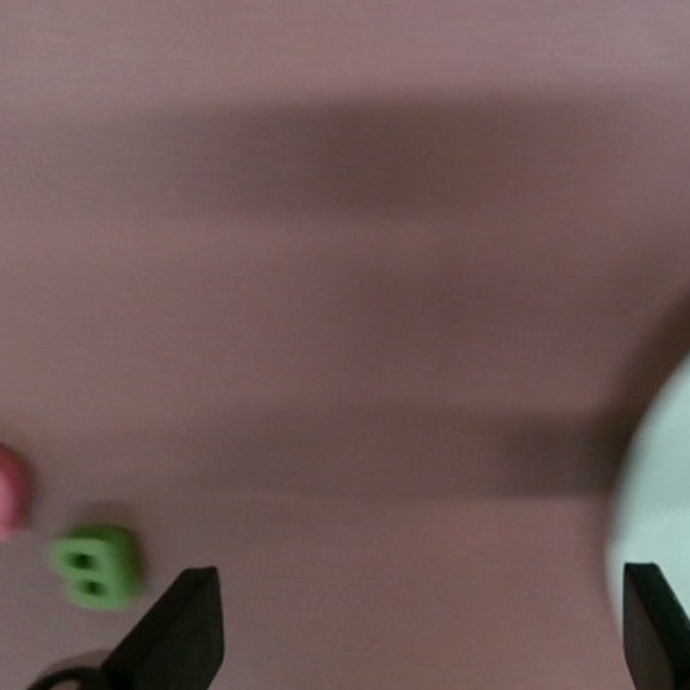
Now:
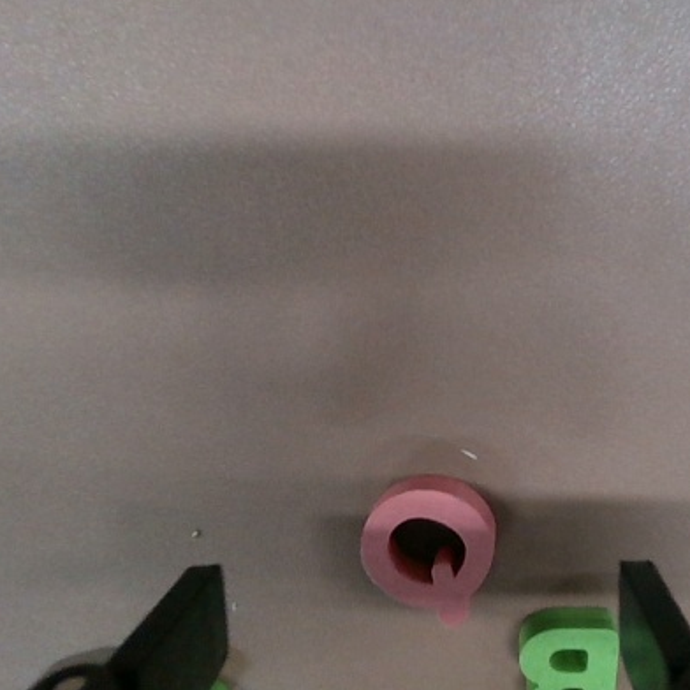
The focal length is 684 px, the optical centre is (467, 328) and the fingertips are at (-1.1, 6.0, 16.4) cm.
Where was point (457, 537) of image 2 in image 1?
out of view
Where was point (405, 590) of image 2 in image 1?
out of view
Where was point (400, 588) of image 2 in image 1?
out of view
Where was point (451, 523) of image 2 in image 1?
out of view
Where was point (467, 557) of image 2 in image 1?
out of view
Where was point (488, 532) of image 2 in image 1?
[3, 478]
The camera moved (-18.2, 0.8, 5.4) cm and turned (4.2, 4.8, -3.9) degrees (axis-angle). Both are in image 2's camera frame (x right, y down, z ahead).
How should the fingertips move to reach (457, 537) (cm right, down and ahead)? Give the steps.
Match in image 1: out of view, so can't triangulate
Depth by eye: about 16.9 cm
Right of the camera = (x - centre x) * depth / focal length = (457 - 467) * 16.9 / 684 = -0.2 cm
Down from the camera = (y - centre y) * depth / focal length = (537 - 328) * 16.9 / 684 = 5.2 cm
Offset = (right, down, depth) - fingertips = (-0.2, 5.2, 16.9) - (-1.1, 6.0, 16.4) = (0.9, -0.8, 0.5) cm
Is that point where the fingertips would close? maybe
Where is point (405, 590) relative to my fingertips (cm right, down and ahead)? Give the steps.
Match in image 1: out of view, so can't triangulate
Depth by eye: about 16.4 cm
Right of the camera = (x - centre x) * depth / focal length = (405 - 467) * 16.4 / 684 = -1.5 cm
Down from the camera = (y - centre y) * depth / focal length = (590 - 328) * 16.4 / 684 = 6.3 cm
Offset = (right, down, depth) - fingertips = (-1.5, 6.3, 16.4) - (-1.1, 6.0, 16.4) = (-0.4, 0.3, 0.0) cm
Is that point where the fingertips would close? yes
